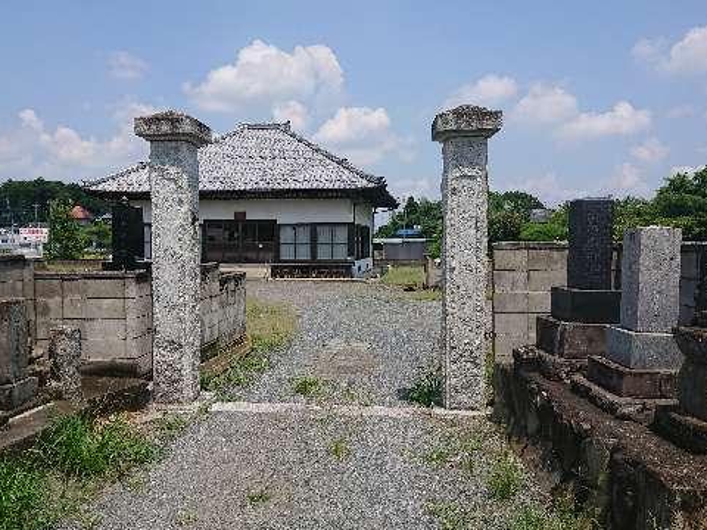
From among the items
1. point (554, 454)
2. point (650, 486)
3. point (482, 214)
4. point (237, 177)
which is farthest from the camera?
point (237, 177)

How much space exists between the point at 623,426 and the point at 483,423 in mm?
1863

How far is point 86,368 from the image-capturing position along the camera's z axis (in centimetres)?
672

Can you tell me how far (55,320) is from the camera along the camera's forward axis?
6763 millimetres

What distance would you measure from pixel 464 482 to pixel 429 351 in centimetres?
579

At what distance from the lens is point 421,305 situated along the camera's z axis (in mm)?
17081

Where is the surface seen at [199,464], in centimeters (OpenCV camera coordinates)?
(-130, 168, 496)

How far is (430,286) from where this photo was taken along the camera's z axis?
22.0 m

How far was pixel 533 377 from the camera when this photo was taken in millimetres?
5666

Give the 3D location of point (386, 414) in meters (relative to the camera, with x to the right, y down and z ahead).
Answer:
(0.35, 1.60, 6.32)

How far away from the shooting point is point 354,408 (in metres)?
6.61

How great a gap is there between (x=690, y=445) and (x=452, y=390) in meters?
2.75

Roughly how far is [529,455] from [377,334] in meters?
7.24

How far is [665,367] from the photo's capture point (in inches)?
196

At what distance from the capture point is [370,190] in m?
23.4

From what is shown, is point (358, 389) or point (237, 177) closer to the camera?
point (358, 389)

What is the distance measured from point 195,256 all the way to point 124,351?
54.9 inches

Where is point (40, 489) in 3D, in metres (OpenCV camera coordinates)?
(-2.17, 1.56, 4.05)

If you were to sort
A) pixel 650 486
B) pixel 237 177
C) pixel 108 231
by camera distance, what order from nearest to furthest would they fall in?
pixel 650 486
pixel 237 177
pixel 108 231

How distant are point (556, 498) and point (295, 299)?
13975 millimetres

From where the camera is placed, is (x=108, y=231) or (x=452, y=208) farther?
(x=108, y=231)

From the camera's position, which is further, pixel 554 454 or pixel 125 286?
pixel 125 286

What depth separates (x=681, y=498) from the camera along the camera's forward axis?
302 centimetres
